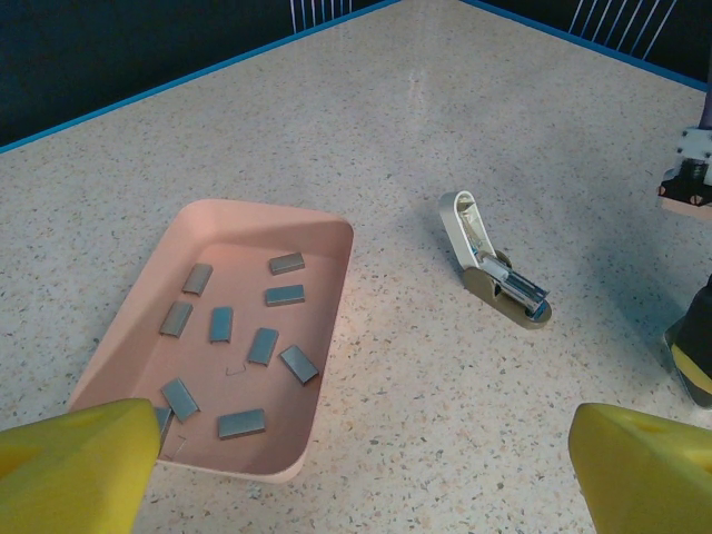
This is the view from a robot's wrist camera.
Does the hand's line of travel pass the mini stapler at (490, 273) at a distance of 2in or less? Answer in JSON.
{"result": false}

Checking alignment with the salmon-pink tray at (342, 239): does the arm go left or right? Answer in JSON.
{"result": "left"}

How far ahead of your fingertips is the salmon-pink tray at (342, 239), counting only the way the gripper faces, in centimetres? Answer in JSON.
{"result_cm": 22.6}

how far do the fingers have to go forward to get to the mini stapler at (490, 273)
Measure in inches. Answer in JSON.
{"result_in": 8.1}

